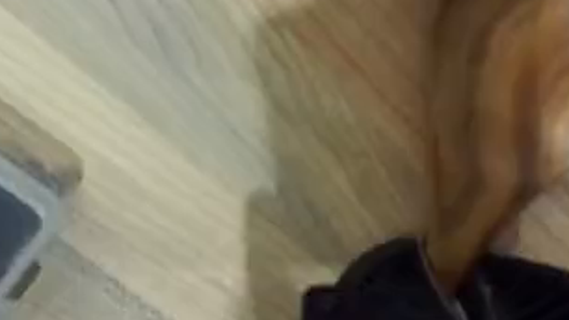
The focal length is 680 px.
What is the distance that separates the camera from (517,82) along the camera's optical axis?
0.529 feet

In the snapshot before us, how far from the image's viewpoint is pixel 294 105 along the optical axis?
193 mm

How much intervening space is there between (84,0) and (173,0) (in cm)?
2.4

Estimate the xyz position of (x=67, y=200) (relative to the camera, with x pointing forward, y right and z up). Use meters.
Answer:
(0.197, -0.063, -0.012)

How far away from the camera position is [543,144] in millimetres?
162

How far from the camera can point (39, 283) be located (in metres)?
0.205

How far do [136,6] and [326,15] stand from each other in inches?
2.00

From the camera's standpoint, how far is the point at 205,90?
0.628ft

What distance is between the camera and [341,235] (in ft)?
0.662

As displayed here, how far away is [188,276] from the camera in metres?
0.205

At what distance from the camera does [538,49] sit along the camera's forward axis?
6.20 inches

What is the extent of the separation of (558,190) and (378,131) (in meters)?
0.058

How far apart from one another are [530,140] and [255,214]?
0.080 meters

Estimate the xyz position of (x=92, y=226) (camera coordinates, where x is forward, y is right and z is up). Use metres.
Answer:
(0.201, -0.057, -0.020)

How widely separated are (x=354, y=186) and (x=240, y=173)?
3.3cm

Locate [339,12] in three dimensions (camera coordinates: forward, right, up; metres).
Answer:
(0.187, 0.015, 0.039)

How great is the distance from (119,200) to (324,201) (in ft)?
0.197

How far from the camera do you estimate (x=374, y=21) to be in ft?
0.613

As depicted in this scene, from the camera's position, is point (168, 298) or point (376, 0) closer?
point (376, 0)
